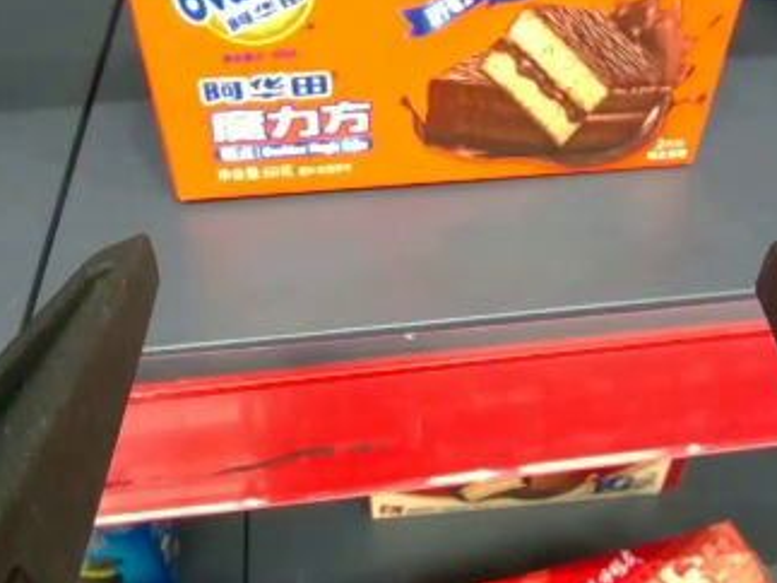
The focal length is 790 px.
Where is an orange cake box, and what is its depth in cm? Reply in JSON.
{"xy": [429, 20], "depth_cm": 23.3}
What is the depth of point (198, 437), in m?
0.221
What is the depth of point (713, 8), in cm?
23.9
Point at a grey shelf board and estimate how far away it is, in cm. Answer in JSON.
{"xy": [340, 564], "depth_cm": 61.4}
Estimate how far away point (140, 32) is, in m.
0.226
